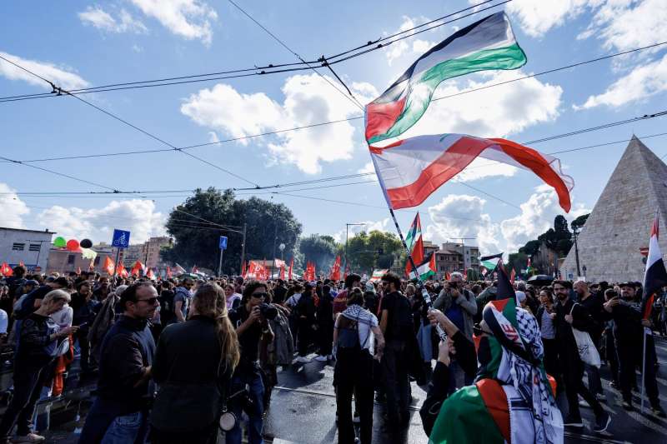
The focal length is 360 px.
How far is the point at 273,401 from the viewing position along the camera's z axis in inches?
231

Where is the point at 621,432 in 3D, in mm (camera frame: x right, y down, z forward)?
(3895, 2852, 4844)

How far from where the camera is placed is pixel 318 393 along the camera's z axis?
6332 mm

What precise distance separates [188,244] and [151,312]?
40.1m

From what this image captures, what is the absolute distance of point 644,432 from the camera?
4859 millimetres

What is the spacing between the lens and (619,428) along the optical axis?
5.00 m

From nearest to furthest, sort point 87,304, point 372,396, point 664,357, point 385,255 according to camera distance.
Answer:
point 372,396 < point 87,304 < point 664,357 < point 385,255

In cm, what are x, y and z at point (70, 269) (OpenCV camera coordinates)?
(-4910, 887, 6688)

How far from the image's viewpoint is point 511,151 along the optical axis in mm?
4148

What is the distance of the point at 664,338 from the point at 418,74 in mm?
14387

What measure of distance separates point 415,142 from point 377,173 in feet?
3.11

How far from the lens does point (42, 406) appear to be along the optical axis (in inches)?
189

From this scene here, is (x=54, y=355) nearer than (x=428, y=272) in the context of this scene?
Yes

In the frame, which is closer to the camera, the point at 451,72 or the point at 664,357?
the point at 451,72

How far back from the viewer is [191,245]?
3975 cm

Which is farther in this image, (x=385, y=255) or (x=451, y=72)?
(x=385, y=255)

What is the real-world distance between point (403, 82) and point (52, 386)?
668 cm

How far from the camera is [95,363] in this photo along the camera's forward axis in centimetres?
815

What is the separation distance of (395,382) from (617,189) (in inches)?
1712

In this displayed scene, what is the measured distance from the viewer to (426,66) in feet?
14.9

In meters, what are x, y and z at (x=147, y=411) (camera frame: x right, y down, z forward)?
(-1.45, 1.47, 2.79)

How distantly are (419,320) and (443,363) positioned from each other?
563 cm

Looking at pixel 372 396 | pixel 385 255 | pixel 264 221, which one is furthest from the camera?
pixel 385 255
